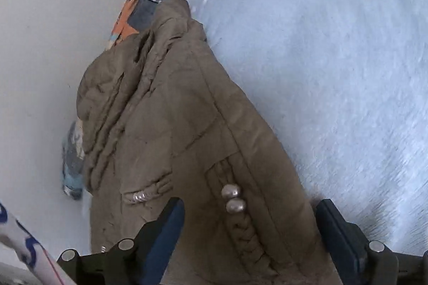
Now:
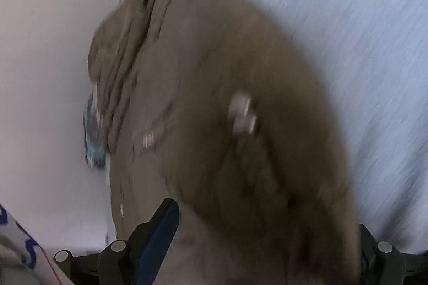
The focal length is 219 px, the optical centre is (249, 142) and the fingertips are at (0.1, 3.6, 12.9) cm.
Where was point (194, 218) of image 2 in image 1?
[184, 263]
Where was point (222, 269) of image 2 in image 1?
out of view
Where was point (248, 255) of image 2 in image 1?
out of view
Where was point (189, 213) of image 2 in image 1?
[179, 261]
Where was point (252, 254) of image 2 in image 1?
out of view
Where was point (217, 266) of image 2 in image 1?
out of view
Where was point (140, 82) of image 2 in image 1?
[128, 134]
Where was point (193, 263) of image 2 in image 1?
out of view
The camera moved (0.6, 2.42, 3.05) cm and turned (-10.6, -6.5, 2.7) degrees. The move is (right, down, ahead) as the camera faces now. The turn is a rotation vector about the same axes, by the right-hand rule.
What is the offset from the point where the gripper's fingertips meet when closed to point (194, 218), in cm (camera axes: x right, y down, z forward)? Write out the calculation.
Same point in image 1: (184, 263)
Lens distortion: too large to triangulate
Depth: about 14.6 cm
Right of the camera: about -3.9 cm
Down from the camera: about 5.4 cm
Offset = (right, down, depth) - fingertips = (-3.9, 5.4, 14.6) - (0.1, 3.6, 12.9) = (-4.0, 1.8, 1.7) cm
Between the fingers? no
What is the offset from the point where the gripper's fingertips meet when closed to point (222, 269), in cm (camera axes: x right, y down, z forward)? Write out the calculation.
Same point in image 1: out of view, so can't triangulate
Depth: about 13.1 cm
Right of the camera: about -1.8 cm
Down from the camera: about 8.7 cm
Offset = (right, down, depth) - fingertips = (-1.8, 8.7, 13.1) - (0.1, 3.6, 12.9) = (-1.9, 5.1, 0.2) cm
Between the fingers? no
